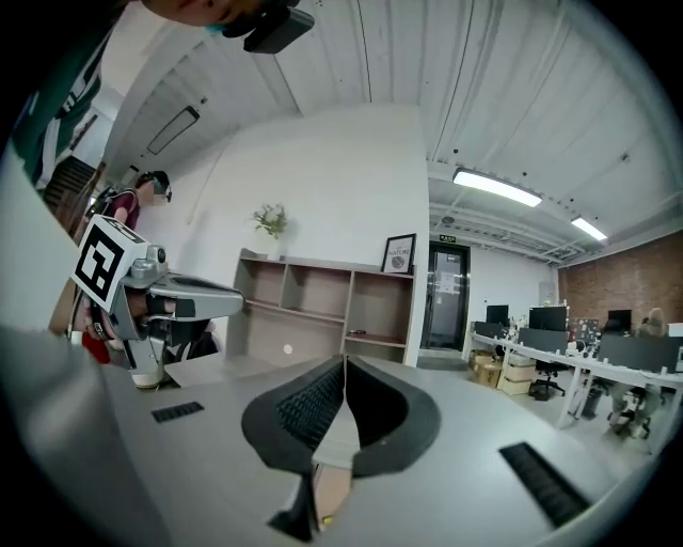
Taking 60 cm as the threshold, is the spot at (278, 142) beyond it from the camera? Yep.
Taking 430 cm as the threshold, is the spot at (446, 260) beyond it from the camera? Nope.
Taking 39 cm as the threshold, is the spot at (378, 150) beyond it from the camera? Yep.
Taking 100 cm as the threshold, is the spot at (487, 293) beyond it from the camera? Yep.
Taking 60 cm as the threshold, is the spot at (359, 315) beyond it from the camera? Yep.
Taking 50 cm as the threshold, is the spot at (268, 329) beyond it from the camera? Yep.
